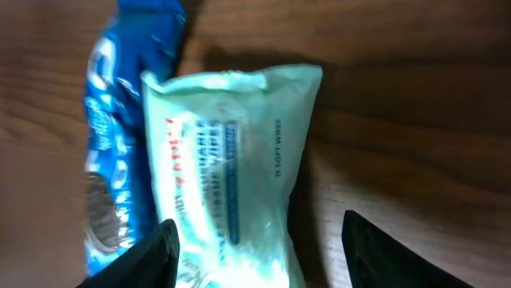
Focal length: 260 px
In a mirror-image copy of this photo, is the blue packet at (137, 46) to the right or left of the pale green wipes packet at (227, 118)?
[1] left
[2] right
2
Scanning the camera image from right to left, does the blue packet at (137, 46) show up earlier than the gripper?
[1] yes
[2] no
2
